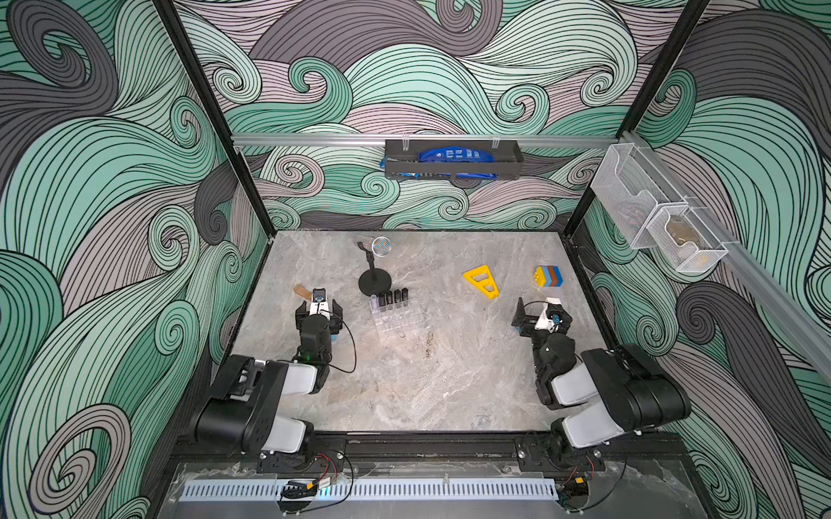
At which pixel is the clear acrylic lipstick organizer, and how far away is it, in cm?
(390, 319), 95.6 cm
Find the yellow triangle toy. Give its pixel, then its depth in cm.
(482, 284), 105.7 cm
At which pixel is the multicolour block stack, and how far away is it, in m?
(544, 276), 1.071 m
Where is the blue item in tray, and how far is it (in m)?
(453, 153), 0.945 m
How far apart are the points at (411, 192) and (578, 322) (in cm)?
70.3
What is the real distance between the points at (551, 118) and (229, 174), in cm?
101.1
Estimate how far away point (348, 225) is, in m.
1.244
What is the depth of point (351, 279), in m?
1.084
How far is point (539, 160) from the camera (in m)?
1.051
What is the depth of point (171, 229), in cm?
74.8
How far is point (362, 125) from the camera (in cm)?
96.0
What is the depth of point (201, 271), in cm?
86.2
